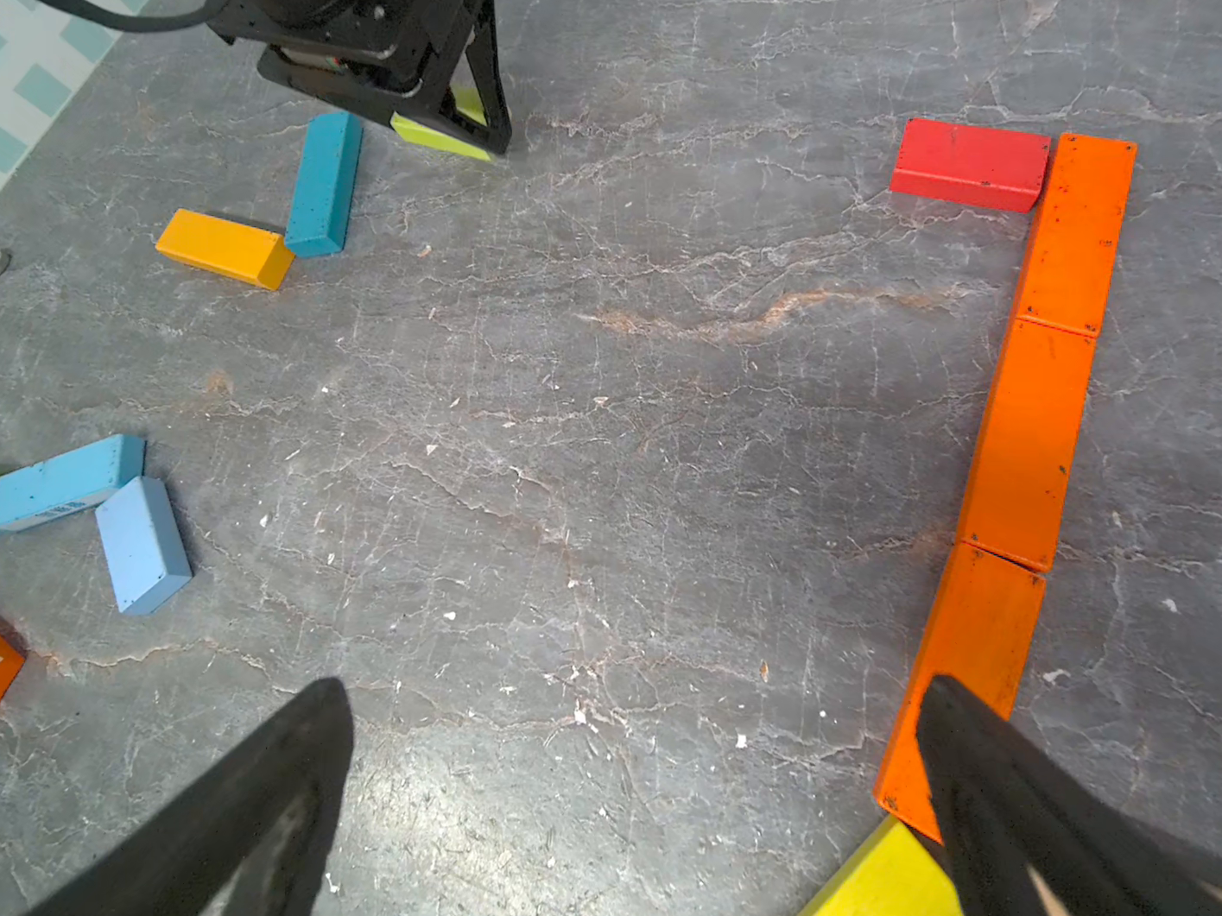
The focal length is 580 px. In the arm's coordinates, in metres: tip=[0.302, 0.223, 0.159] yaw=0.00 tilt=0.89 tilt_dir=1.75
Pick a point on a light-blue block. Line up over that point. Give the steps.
Light-blue block: pixel (72, 481)
Going straight down, the gripper lands at: (719, 692)
Gap right in the picture ≈ -0.347 m
Gap up in the picture ≈ 0.091 m
Picture right, in the arm's axes = (cos(yaw), sin(yaw)) = (cos(0.00), sin(0.00)) = (1.000, 0.000)
Picture up, in the arm's axes = (-sin(yaw), cos(yaw)) = (0.000, 1.000)
Move = gap right × picture right + gap up × picture up = -0.347 × (1.000, 0.000) + 0.091 × (0.000, 1.000) = (-0.347, 0.091) m
Target = tip + move = (0.302, 0.223) + (-0.347, 0.091) = (-0.045, 0.314) m
Distance to move = √((-0.347)² + 0.091²) = 0.359 m
Lined up already (within 0.02 m)? 0.359 ≥ 0.02, so no
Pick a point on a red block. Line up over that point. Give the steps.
Red block: pixel (958, 164)
Going straight down, the gripper lands at: (719, 692)
Gap right in the picture ≈ 0.119 m
Gap up in the picture ≈ 0.204 m
Picture right, in the arm's axes = (cos(yaw), sin(yaw)) = (cos(0.00), sin(0.00)) = (1.000, 0.000)
Picture up, in the arm's axes = (-sin(yaw), cos(yaw)) = (0.000, 1.000)
Move = gap right × picture right + gap up × picture up = 0.119 × (1.000, 0.000) + 0.204 × (0.000, 1.000) = (0.119, 0.204) m
Target = tip + move = (0.302, 0.223) + (0.119, 0.204) = (0.421, 0.427) m
Distance to move = √(0.119² + 0.204²) = 0.236 m
Lined up already (within 0.02 m)? 0.236 ≥ 0.02, so no
